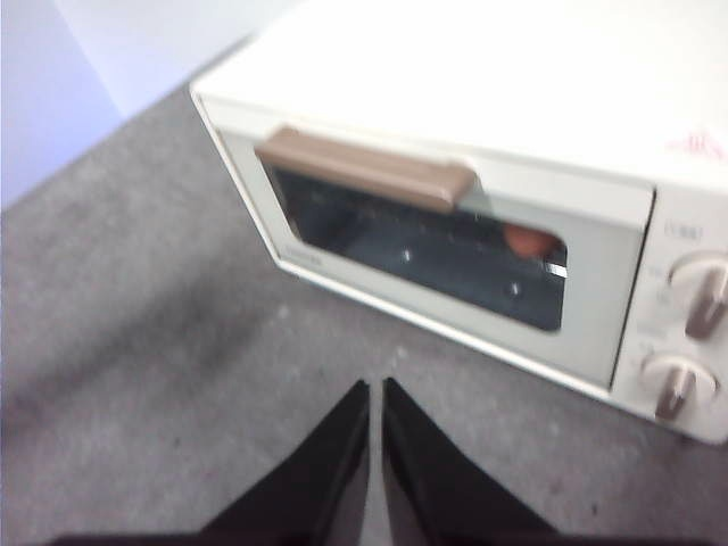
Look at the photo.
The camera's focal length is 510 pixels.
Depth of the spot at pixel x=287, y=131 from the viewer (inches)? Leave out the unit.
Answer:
12.5
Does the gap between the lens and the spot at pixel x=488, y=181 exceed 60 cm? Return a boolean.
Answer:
False
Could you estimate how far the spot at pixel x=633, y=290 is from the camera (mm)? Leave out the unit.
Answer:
256
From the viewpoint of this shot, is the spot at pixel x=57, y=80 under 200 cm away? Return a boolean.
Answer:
True
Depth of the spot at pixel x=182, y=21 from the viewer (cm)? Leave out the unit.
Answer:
103.0
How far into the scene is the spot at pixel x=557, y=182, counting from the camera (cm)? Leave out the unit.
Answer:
23.5
